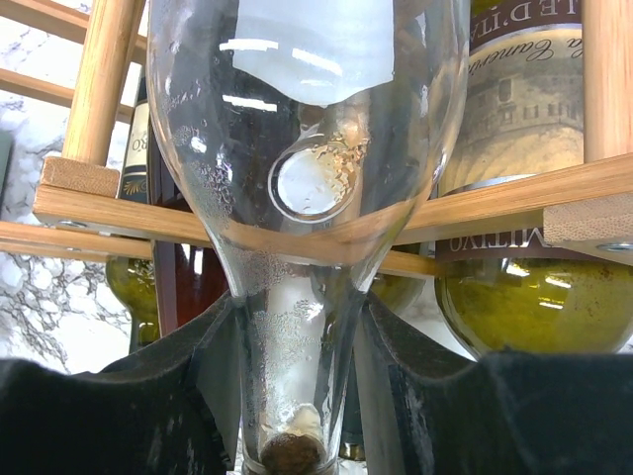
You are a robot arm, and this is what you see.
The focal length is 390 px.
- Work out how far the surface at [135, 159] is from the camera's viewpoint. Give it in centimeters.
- 25.6 cm
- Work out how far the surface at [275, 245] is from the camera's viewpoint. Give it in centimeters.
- 9.7 cm
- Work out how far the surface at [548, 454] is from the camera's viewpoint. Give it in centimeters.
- 2.9 cm
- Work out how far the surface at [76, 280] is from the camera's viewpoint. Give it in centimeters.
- 39.7 cm
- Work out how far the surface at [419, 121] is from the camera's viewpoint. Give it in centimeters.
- 9.3 cm
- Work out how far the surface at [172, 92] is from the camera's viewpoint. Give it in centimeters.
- 8.9 cm
